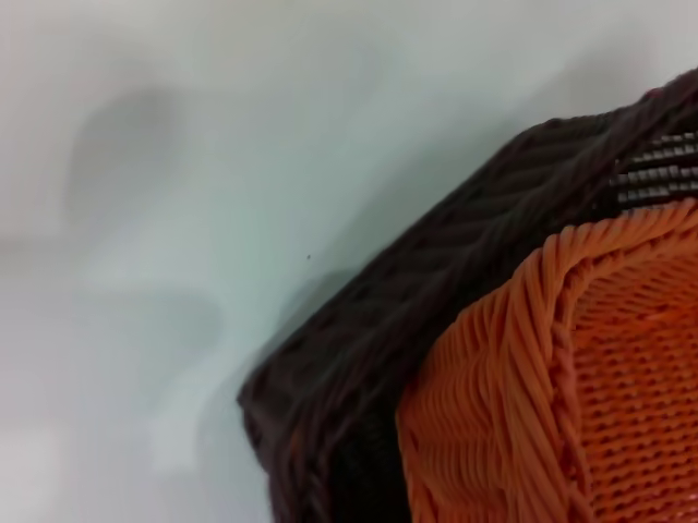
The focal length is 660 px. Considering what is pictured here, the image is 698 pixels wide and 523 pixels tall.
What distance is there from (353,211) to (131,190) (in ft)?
0.338

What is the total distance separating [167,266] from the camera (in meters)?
0.262

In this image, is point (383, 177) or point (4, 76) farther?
point (383, 177)

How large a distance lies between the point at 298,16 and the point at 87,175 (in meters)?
0.107

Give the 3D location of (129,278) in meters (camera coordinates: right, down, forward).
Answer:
(-0.087, 0.006, 0.254)

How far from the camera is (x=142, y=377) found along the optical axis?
0.868 ft

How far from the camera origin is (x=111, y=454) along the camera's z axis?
264mm

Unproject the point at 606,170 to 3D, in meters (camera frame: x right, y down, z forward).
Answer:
(0.103, -0.038, 0.274)

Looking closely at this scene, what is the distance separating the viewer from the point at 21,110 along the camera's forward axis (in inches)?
8.75

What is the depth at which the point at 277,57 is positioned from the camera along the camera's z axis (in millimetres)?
273

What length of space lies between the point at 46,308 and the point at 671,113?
0.878 feet

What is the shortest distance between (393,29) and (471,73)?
0.177 ft

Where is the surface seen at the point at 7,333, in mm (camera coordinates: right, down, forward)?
(-122, 25, 233)

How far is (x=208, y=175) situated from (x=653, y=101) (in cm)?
19.4

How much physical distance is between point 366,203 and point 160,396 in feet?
0.412

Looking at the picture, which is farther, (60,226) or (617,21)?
(617,21)

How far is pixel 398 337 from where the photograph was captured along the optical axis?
22.7 centimetres

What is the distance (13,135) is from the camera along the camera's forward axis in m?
0.222

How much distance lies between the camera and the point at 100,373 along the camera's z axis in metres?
0.255

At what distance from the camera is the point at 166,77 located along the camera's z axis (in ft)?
0.814
